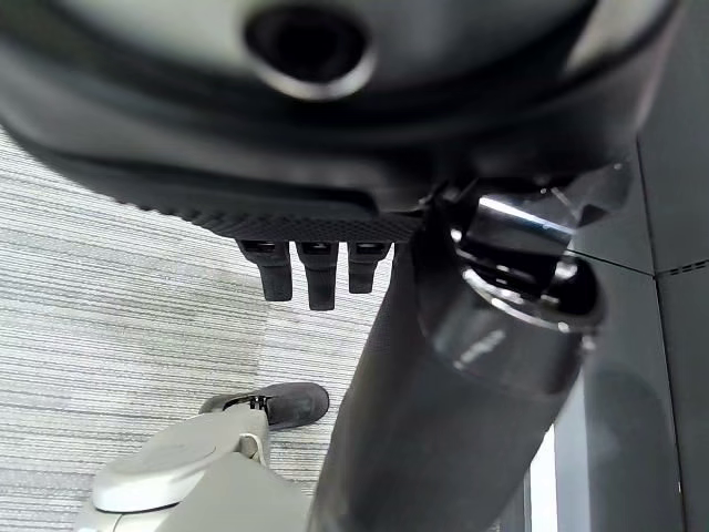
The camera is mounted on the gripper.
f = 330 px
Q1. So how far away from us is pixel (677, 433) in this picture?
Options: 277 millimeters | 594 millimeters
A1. 594 millimeters

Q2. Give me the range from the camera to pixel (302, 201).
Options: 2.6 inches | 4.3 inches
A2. 2.6 inches

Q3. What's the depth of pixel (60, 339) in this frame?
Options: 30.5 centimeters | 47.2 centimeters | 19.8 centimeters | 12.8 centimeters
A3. 47.2 centimeters

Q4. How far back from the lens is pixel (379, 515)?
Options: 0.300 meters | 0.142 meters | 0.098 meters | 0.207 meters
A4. 0.098 meters

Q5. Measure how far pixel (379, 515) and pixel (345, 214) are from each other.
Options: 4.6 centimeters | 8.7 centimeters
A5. 8.7 centimeters

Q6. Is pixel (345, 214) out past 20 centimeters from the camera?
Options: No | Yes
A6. No

